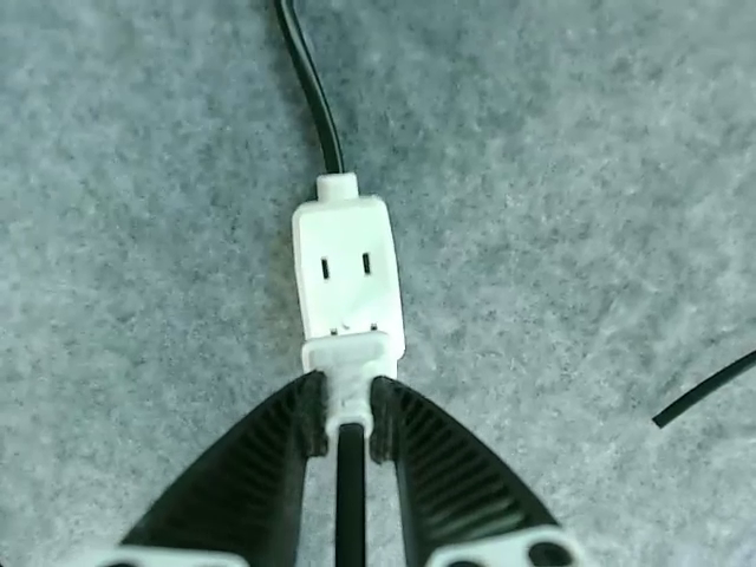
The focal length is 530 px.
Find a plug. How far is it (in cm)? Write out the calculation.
Position in the image: (345, 254)
Endpoints: (297, 274), (396, 263)
Apparent size = √((396 - 297)² + (274 - 263)²) = 100 px
Physical size ≈ 2.8 cm
Depth = focal length × physical size / apparent size = 530 × 2.8 / 100 = 14.8 cm
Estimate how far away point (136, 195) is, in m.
0.16
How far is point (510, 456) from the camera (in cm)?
19.0
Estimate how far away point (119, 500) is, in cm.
18.4
